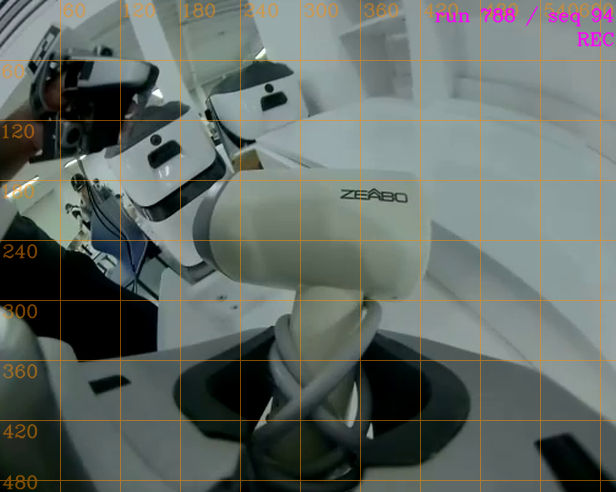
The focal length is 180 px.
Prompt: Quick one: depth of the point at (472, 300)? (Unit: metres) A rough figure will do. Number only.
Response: 0.16

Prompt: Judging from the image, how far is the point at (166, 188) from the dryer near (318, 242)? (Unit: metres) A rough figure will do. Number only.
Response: 0.93

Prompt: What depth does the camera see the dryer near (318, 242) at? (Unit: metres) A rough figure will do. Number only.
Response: 0.08

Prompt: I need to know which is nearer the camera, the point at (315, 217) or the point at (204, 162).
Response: point at (315, 217)

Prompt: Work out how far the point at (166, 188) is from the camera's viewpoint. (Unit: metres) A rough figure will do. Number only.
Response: 0.71

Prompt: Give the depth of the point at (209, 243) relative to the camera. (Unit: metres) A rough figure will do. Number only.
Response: 0.10

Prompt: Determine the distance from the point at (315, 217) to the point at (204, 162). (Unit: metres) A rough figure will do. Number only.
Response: 0.96

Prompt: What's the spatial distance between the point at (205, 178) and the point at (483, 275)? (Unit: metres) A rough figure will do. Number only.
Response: 1.04

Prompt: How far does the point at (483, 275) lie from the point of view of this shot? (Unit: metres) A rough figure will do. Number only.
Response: 0.11

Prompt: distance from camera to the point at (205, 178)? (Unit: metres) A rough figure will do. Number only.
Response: 0.83

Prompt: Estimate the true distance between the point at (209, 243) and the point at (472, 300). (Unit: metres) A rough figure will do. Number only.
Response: 0.26

